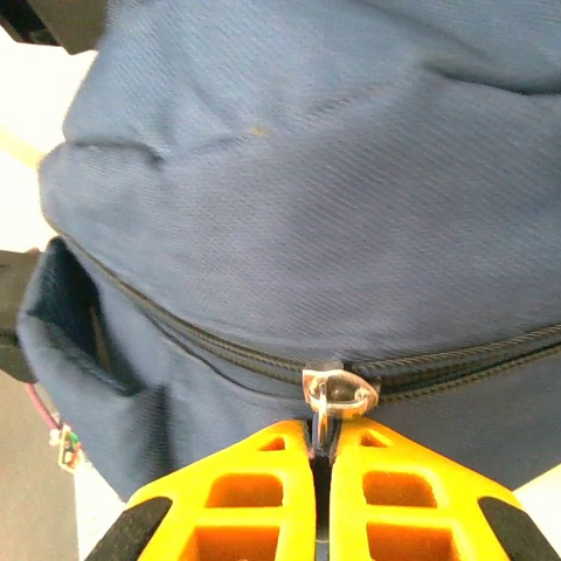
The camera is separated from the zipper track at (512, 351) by 0.088 meters.
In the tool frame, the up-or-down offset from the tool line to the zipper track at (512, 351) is 0.022 meters up.
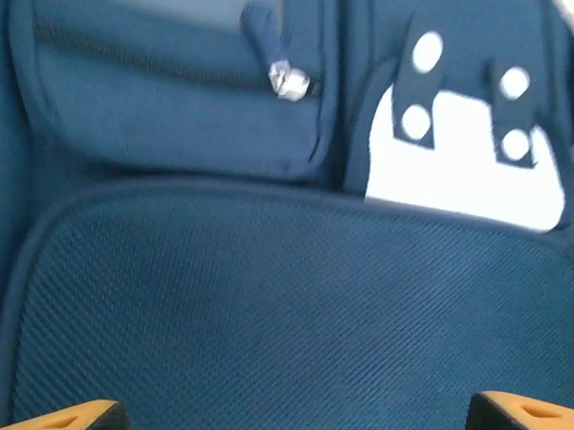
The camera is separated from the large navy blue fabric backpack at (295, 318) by 0.157 meters.
